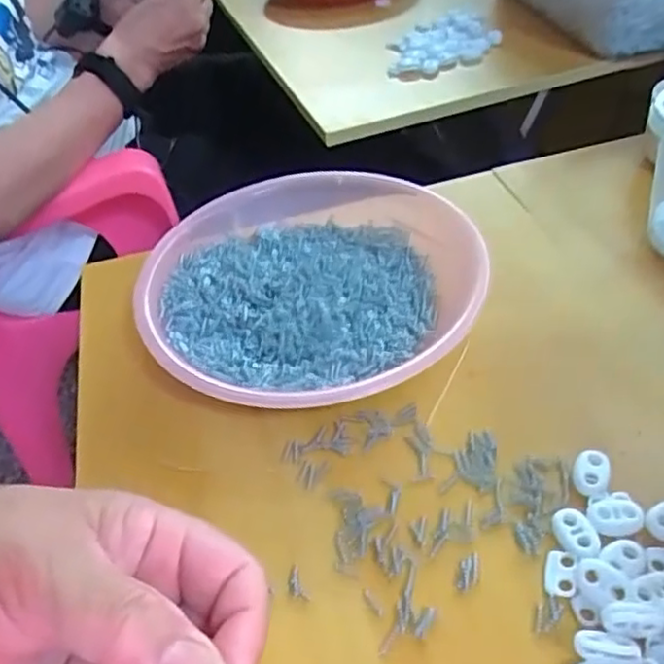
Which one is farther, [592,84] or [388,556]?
[592,84]

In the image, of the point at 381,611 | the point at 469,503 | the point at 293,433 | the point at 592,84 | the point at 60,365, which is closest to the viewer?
the point at 381,611

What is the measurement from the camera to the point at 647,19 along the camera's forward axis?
0.568 m

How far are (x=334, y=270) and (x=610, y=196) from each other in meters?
0.215

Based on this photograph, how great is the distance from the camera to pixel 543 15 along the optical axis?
2.227ft

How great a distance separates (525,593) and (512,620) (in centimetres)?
1.2

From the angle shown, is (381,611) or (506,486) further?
(506,486)

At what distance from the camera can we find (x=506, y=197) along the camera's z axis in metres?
0.488

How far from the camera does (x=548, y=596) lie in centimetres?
26.5

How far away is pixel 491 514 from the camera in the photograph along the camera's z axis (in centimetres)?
29.0

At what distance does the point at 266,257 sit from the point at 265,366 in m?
0.095

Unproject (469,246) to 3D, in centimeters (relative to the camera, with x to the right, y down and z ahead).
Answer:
(8.3, -5.2, 40.5)

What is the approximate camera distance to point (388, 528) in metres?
0.292

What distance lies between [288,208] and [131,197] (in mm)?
249

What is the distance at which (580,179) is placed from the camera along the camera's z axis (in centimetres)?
48.5

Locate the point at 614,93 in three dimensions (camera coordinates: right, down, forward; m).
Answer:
(0.268, -0.226, 0.627)

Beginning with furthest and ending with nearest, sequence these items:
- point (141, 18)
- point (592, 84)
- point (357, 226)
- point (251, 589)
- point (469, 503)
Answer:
1. point (141, 18)
2. point (592, 84)
3. point (357, 226)
4. point (469, 503)
5. point (251, 589)

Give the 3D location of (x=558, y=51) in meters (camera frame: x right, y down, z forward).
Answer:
(0.213, -0.264, 0.622)

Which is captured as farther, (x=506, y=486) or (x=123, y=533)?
(x=506, y=486)

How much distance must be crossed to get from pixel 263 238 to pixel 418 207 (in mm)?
102

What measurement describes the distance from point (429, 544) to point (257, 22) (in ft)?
2.368

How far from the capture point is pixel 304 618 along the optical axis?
26.9cm

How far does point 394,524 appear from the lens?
0.292 metres
